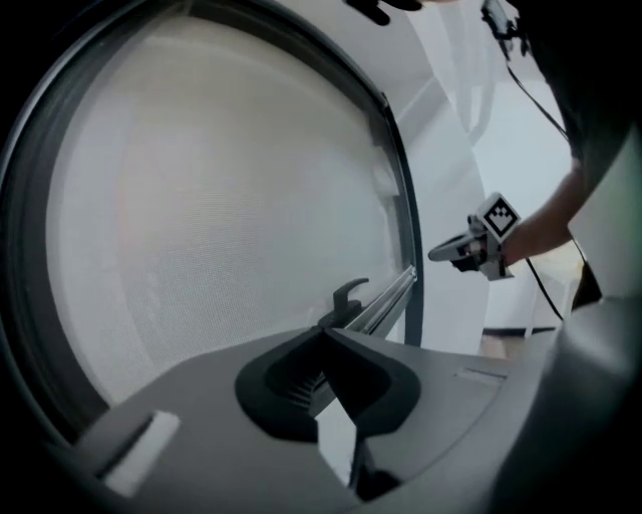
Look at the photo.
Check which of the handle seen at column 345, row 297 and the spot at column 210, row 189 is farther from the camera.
the handle seen at column 345, row 297
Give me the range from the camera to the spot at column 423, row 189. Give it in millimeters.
496mm
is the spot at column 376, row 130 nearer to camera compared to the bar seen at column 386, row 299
nope
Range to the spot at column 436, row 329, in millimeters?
519mm
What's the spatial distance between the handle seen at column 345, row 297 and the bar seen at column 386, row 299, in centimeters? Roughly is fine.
14cm
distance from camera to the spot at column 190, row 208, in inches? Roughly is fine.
6in
